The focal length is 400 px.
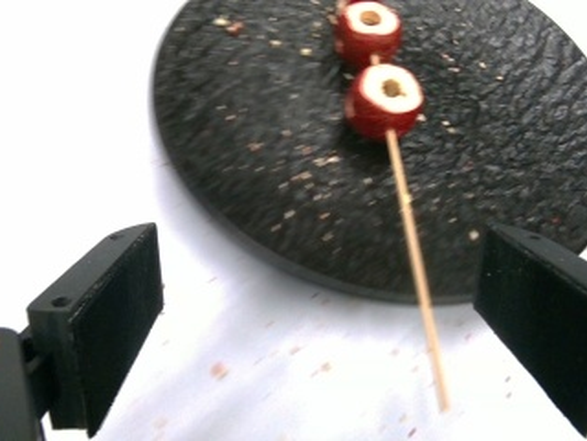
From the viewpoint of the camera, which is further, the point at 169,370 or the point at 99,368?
the point at 169,370

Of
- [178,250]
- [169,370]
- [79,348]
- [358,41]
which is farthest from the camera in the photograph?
[358,41]

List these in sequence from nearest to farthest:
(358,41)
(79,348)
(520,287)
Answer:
(79,348) < (520,287) < (358,41)

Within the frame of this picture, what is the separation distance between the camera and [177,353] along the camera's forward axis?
5.52 inches

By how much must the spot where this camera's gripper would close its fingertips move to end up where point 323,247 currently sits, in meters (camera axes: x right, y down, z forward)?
(0.006, 0.002, 0.031)

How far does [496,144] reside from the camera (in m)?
0.186

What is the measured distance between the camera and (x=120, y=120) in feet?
0.603

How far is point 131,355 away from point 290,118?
12.8 cm

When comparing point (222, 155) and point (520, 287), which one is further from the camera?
point (222, 155)

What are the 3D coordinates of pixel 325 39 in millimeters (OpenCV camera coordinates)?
(16, -94, 208)

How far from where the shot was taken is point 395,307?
0.156 m

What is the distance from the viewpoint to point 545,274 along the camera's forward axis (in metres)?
0.078

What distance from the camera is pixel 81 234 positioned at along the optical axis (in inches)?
6.16

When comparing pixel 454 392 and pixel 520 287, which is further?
pixel 454 392

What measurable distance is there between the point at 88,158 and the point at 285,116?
3.53 inches

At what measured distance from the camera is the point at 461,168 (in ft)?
0.585

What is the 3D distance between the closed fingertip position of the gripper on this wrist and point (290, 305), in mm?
46

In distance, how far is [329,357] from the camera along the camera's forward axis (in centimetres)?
14.5

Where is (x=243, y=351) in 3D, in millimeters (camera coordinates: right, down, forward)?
(-18, 47, 143)

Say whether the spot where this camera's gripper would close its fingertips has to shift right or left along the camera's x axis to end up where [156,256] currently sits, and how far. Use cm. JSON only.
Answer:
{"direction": "left", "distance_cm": 3.8}

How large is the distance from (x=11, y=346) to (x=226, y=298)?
0.095 metres

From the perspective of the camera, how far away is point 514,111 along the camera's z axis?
195 millimetres

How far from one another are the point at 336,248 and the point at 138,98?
12.4cm

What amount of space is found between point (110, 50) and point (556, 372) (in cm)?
22.6

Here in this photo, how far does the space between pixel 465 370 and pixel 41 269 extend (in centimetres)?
16.4

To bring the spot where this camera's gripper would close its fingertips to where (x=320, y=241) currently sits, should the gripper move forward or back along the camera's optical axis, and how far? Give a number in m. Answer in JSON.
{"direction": "forward", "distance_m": 0.033}

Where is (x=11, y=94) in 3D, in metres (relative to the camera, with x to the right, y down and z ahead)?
(-0.136, -0.061, 0.185)
